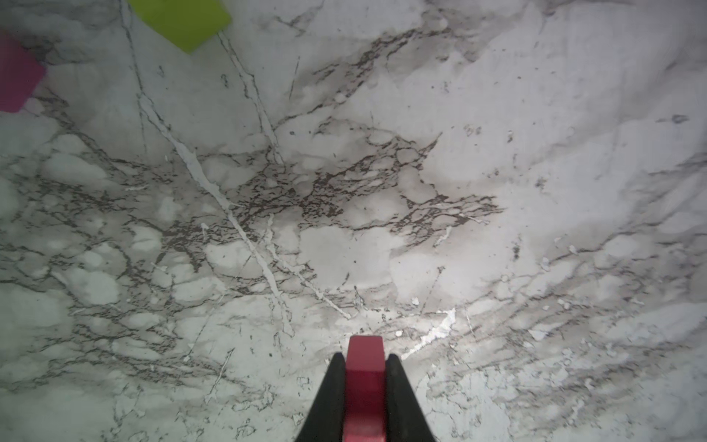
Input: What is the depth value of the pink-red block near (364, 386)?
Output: 78 millimeters
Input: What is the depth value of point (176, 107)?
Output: 138 millimeters
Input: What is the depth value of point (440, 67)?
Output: 137 millimeters
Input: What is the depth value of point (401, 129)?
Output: 142 millimeters
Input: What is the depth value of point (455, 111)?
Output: 141 millimeters
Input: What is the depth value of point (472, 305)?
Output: 163 millimeters
